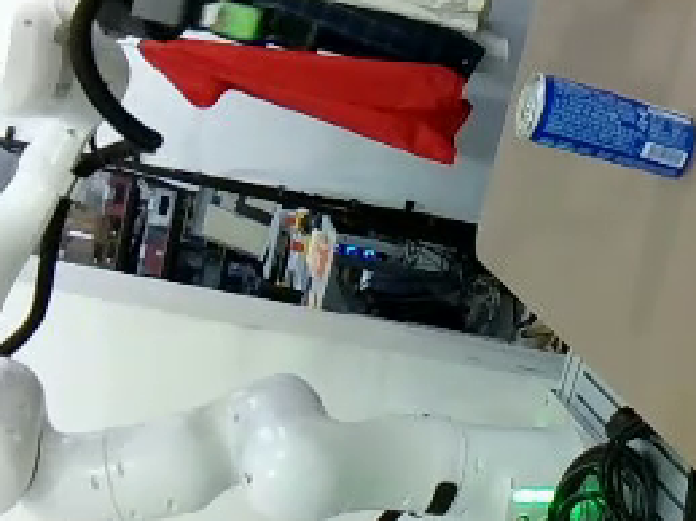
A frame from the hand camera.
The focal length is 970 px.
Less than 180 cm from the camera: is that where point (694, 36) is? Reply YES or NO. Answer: YES
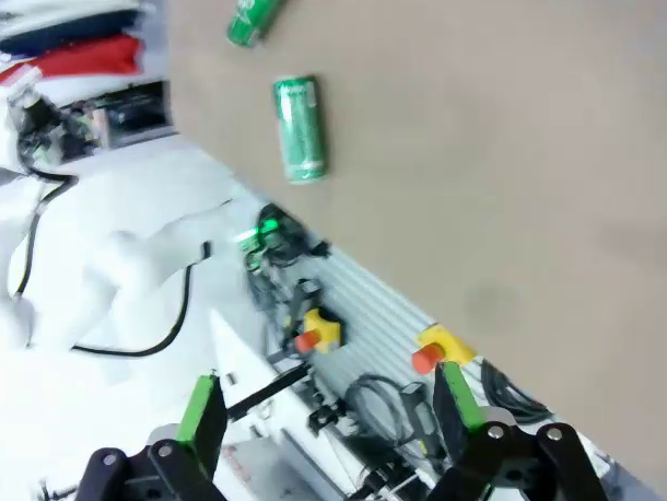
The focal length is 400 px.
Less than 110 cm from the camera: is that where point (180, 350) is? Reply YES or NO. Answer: NO
